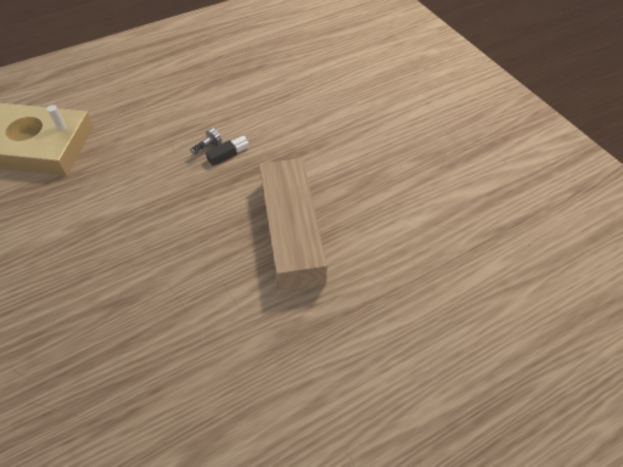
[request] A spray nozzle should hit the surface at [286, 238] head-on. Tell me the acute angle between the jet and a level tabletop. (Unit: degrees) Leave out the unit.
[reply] 90
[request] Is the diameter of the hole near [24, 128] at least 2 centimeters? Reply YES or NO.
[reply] YES.
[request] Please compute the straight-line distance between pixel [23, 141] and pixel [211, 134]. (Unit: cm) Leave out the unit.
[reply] 19
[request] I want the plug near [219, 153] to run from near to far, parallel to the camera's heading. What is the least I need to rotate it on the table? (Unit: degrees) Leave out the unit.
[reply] 54
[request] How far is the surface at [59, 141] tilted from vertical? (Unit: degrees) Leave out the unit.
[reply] 90
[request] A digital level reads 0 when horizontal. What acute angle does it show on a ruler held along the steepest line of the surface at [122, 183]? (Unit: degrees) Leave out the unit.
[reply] 0
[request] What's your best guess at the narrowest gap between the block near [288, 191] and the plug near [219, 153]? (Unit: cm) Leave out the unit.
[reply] 5
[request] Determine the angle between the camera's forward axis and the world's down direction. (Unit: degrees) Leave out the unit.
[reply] 36
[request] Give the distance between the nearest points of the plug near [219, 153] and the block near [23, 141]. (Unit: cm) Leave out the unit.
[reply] 13
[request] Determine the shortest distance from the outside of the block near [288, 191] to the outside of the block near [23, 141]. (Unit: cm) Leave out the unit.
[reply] 20
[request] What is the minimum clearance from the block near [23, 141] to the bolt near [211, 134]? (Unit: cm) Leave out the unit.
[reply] 12
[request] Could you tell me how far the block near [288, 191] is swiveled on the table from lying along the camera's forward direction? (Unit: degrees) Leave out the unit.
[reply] 10
